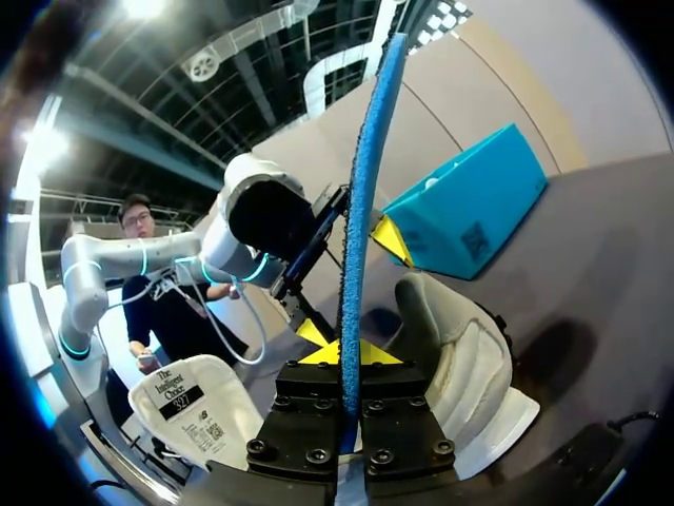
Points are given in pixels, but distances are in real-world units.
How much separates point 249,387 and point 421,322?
597 millimetres

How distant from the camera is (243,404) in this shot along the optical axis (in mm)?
105

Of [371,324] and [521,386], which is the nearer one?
[521,386]

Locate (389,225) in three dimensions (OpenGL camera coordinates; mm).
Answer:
(28, 26, -168)

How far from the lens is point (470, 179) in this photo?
0.268 metres

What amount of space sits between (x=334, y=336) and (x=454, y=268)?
0.707 feet

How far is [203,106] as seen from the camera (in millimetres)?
3339

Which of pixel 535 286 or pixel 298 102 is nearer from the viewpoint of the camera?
pixel 535 286

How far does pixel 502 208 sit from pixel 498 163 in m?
0.074

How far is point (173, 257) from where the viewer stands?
0.512 metres

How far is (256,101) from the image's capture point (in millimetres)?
4261

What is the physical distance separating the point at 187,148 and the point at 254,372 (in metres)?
6.184

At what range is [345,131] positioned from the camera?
1663 millimetres

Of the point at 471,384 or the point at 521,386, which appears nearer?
the point at 471,384

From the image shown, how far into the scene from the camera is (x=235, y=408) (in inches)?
3.99

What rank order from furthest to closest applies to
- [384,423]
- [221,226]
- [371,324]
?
[371,324]
[221,226]
[384,423]

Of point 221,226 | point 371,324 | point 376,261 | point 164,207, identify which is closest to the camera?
point 221,226

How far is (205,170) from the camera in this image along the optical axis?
4.927 m

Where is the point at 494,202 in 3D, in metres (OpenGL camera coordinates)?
(0.214, 0.085, -0.277)

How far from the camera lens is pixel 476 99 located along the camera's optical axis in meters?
1.316

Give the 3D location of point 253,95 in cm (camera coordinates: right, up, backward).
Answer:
(-246.2, 407.9, -400.1)

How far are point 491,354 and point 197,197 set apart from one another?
24.227 feet

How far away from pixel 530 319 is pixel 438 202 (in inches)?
7.05
